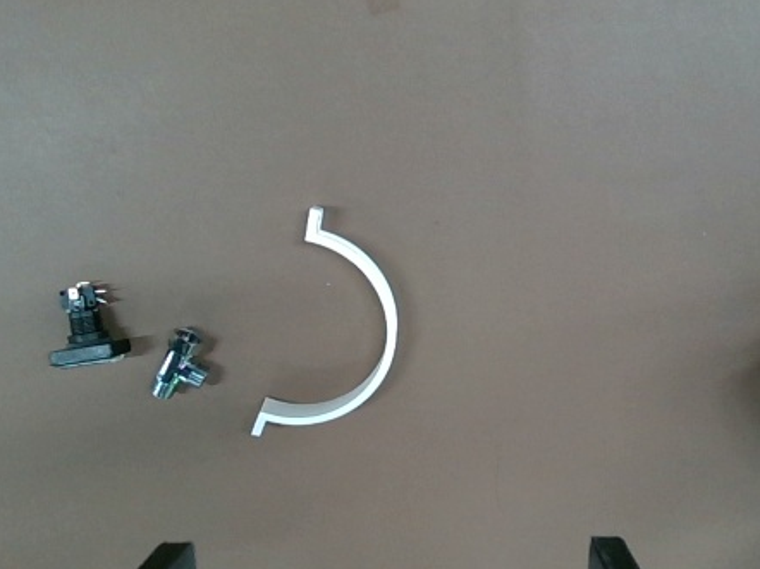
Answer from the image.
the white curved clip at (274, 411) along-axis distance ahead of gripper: 0.374 meters.
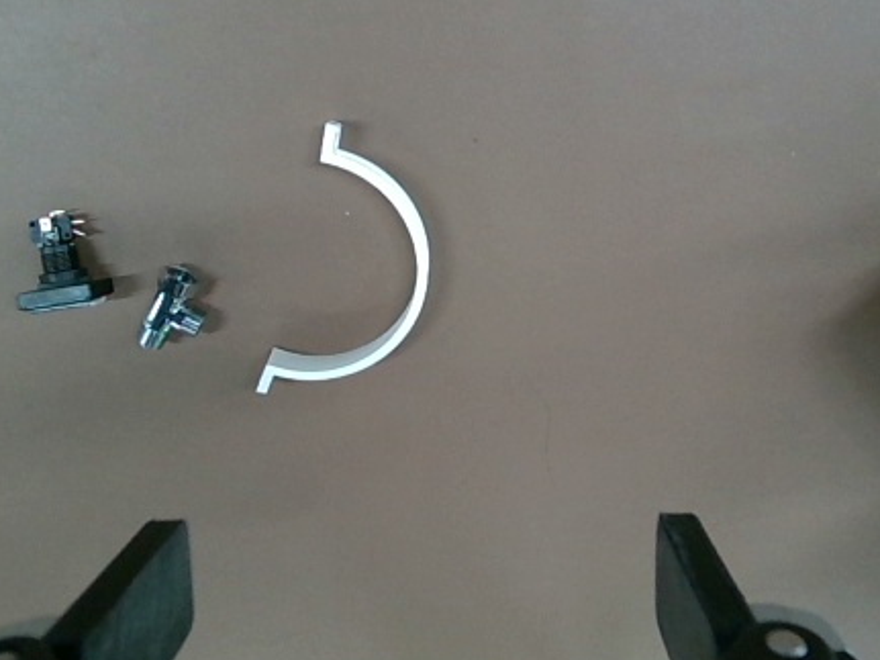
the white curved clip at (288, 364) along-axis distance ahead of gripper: 0.377 meters.
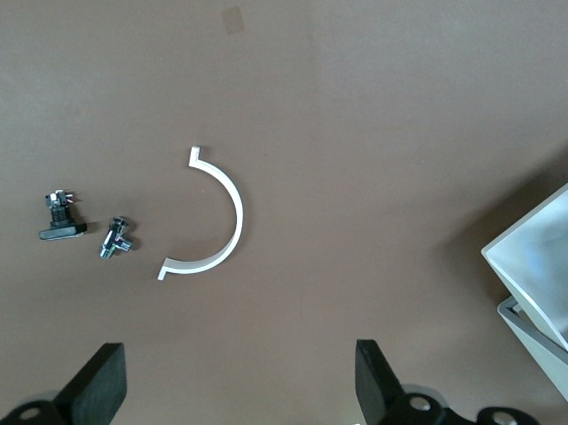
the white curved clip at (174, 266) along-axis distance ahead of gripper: 0.377 meters.
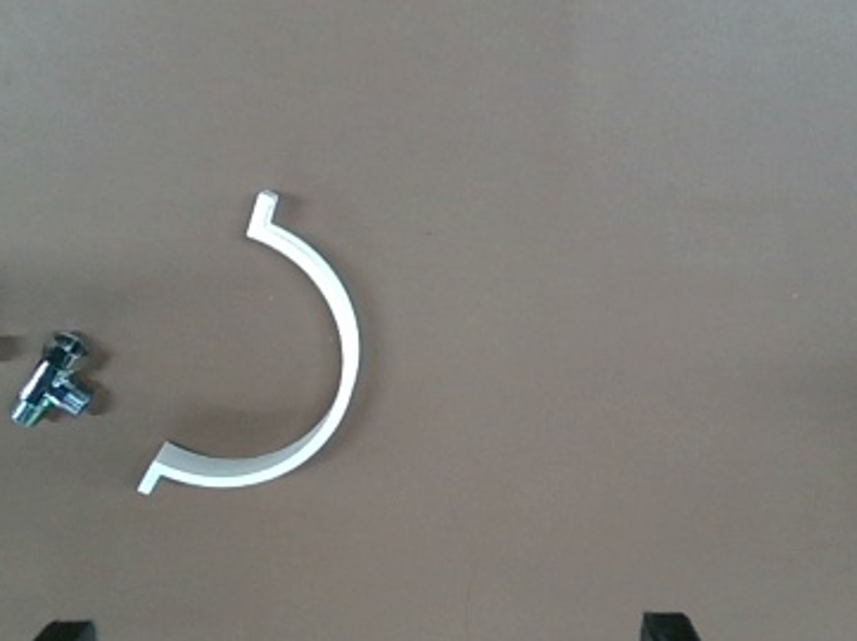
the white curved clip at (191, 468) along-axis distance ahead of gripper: 0.373 meters.
